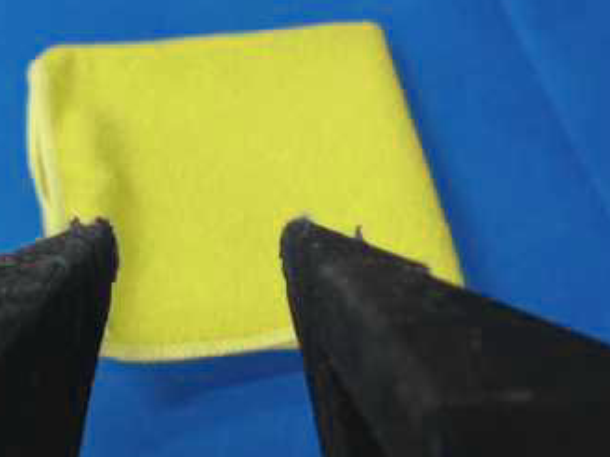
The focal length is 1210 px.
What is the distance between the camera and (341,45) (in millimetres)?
499

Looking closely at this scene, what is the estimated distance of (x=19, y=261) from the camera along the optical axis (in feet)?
0.432

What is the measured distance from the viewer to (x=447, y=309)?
112 millimetres

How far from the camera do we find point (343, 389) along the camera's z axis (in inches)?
5.07

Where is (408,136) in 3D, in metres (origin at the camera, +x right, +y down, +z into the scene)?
(0.040, -0.036, 0.472)

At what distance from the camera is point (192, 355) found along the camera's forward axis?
39.7 centimetres

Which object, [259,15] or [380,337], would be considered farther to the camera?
[259,15]

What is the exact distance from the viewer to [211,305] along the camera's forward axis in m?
0.414

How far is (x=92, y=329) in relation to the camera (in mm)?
139

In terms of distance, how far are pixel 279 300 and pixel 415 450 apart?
327mm

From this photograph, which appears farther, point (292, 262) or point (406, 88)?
point (406, 88)

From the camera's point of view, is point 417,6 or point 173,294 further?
point 417,6

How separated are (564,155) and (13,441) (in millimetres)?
395

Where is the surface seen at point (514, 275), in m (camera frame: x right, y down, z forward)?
(0.075, 0.017, 0.442)

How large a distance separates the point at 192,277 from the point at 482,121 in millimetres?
146

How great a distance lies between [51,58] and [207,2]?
0.305ft

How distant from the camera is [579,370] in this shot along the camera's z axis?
0.307ft

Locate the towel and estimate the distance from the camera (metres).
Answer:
[233, 169], 0.451 metres
